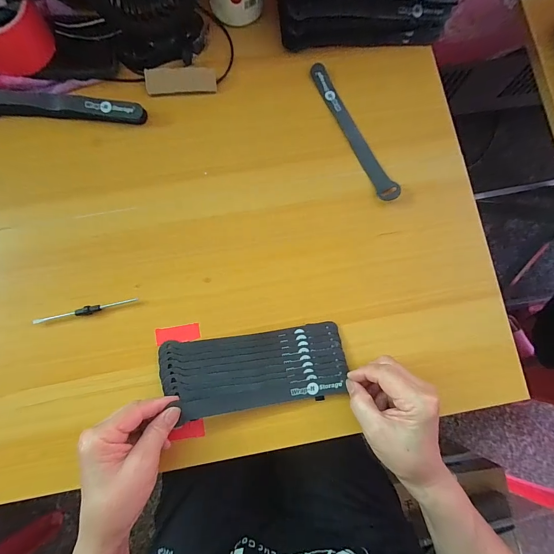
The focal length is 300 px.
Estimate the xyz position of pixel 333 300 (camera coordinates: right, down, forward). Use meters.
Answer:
(0.064, 0.030, 0.350)

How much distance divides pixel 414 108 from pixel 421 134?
34 mm

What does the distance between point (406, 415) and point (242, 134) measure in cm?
36.5

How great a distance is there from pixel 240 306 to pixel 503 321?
0.306 m

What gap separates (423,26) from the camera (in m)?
0.409

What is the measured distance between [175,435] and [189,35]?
1.548 feet

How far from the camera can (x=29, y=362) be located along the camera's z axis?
0.324m

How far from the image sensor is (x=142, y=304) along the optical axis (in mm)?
344

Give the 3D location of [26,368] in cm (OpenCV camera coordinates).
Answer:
(-27.8, 10.3, 32.3)

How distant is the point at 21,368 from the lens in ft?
1.057

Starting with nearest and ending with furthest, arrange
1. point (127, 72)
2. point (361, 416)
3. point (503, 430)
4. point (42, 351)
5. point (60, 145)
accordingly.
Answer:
point (361, 416)
point (42, 351)
point (60, 145)
point (127, 72)
point (503, 430)

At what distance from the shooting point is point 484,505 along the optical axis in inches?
27.31

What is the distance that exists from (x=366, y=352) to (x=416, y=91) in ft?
1.065

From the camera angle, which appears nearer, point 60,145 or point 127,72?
point 60,145

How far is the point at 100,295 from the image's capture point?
340 mm

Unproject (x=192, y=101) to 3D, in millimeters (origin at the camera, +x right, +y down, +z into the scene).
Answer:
(-106, -214, 391)

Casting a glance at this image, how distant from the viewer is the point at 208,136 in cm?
38.9

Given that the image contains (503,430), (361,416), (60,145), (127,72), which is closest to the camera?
(361,416)

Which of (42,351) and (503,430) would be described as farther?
(503,430)

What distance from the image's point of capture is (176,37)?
0.395 m

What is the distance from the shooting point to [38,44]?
365 millimetres

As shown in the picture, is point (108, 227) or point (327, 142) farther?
point (327, 142)

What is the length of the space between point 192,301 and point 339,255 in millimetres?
178
